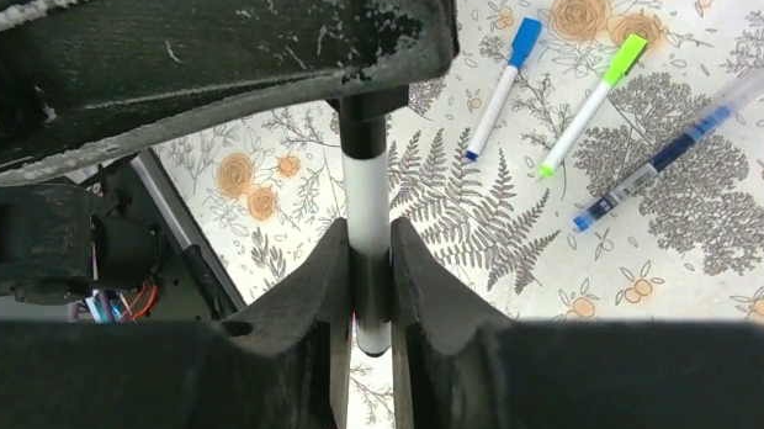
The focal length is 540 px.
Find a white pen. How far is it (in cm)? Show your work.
Position in the image: (531, 27)
Edge pixels: (469, 160), (534, 20)
Span in the image = sqrt((534 - 469)^2 + (160 - 20)^2) = 154 px
Actual span ≈ 10.7 cm
Distance = focal length * actual span / span in the image = 540 * 10.7 / 154 = 37.5 cm
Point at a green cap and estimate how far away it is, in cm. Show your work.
Position in the image: (632, 47)
Edge pixels: (608, 82), (640, 37)
Span in the image = sqrt((640 - 608)^2 + (82 - 37)^2) = 55 px
Actual span ≈ 3.4 cm
Distance = focal length * actual span / span in the image = 540 * 3.4 / 55 = 33.4 cm
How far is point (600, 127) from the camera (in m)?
0.350
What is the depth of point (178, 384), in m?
0.032
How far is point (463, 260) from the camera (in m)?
0.369
